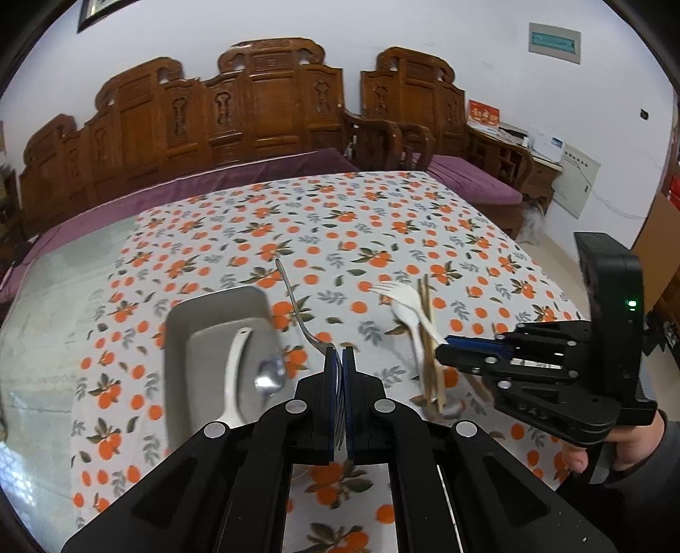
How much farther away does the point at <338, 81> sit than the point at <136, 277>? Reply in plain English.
Approximately 64.9 cm.
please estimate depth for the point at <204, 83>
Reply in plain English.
The point at <204, 83> sits about 82.2 cm away.
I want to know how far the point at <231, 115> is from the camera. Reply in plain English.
About 95.6 cm.
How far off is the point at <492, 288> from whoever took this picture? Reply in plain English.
37.9 cm.
